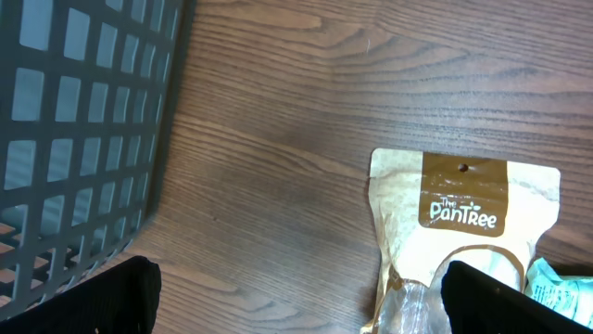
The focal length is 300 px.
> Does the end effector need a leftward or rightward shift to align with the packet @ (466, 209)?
Right, I think.
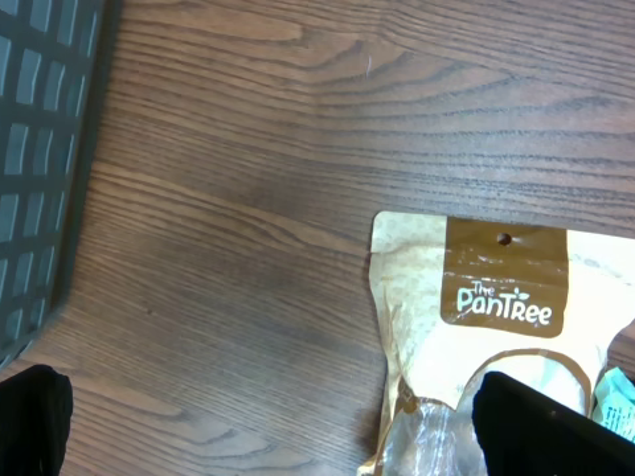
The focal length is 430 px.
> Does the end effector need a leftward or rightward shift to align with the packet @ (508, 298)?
Right, I think.
